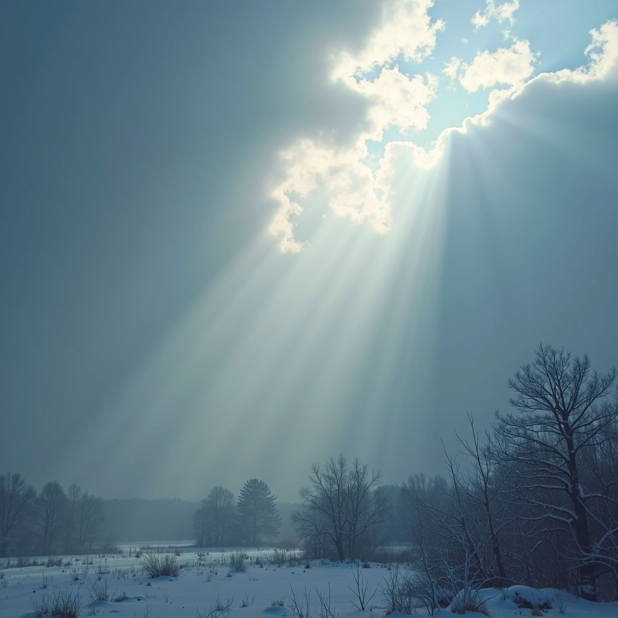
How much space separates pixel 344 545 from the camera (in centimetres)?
5150

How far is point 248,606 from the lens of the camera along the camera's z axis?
1249 cm

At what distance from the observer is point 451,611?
30.8 ft

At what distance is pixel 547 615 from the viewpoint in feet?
37.0

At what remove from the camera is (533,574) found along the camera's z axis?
62.5 ft

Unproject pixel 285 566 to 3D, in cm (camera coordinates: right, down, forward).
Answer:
(-162, 1797, 3144)

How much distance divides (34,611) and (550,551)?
19.7m

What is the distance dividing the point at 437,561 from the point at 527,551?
214 inches

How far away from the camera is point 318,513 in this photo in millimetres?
68750

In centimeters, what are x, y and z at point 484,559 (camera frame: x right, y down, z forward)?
(674, 964, 1731)

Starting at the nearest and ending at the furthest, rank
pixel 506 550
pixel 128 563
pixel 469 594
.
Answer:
1. pixel 469 594
2. pixel 506 550
3. pixel 128 563

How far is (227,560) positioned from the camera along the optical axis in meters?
35.7

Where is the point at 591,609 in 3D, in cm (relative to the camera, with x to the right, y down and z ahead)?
(826, 879, 1318)

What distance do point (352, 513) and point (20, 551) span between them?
4772 centimetres

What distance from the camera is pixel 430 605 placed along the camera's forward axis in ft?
35.1

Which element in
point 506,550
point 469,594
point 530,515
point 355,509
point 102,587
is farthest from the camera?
point 355,509

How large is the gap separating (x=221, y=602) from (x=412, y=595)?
5.59 meters

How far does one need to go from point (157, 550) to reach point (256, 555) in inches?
443

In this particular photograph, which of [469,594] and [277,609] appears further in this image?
[277,609]

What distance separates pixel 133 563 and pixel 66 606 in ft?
77.0

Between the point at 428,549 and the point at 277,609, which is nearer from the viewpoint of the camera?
the point at 277,609

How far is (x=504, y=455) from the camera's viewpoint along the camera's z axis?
18.0 meters

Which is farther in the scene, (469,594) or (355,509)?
(355,509)
